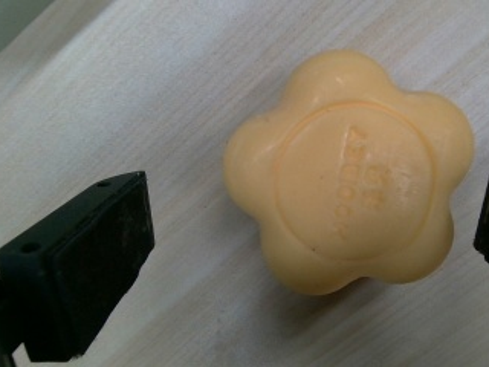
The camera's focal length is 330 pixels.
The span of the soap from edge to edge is 60 mm.
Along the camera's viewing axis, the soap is 78 mm out.
